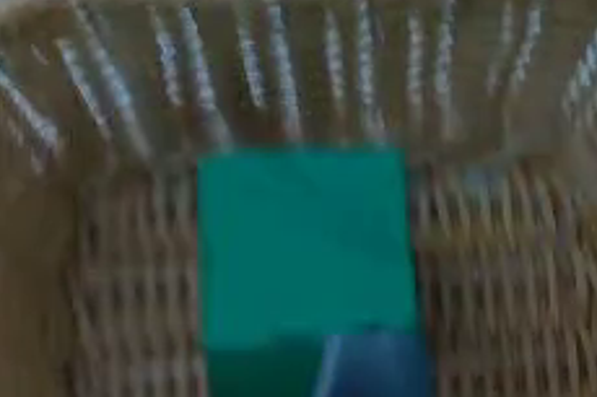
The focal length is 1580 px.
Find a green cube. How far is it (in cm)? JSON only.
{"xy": [307, 247], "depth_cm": 36.0}
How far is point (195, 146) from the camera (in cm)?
42.7
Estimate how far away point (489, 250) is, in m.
0.41
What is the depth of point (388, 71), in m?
0.41
